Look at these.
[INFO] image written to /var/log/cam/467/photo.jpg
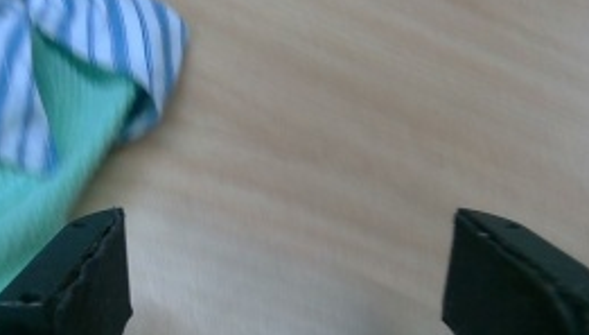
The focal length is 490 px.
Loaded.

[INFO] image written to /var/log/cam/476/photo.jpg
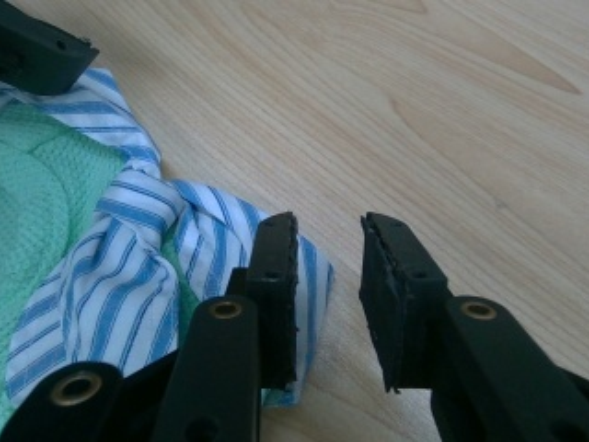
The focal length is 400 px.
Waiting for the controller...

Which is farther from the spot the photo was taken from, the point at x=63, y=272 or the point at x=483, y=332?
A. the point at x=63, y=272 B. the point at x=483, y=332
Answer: A.
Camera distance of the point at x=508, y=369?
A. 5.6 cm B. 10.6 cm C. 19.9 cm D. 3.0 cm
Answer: A.
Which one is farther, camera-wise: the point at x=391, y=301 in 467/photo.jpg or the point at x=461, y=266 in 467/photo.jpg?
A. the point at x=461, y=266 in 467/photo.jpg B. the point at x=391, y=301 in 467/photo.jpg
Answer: B.
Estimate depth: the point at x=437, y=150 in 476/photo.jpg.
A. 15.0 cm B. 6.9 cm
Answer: A.
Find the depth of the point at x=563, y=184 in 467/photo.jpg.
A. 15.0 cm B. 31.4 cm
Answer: A.
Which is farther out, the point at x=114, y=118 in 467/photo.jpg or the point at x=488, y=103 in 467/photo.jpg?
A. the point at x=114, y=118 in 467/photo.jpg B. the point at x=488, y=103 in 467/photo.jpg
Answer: B.
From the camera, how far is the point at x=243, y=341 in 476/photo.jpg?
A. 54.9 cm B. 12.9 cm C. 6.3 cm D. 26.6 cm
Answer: C.
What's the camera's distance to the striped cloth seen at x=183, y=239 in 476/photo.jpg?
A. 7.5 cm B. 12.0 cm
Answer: B.
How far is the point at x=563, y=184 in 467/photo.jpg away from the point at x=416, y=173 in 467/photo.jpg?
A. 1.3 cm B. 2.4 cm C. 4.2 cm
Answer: C.
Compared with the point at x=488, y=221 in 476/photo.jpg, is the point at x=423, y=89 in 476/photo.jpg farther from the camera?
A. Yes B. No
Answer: A.
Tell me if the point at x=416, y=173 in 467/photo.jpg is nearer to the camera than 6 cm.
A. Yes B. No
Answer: B.
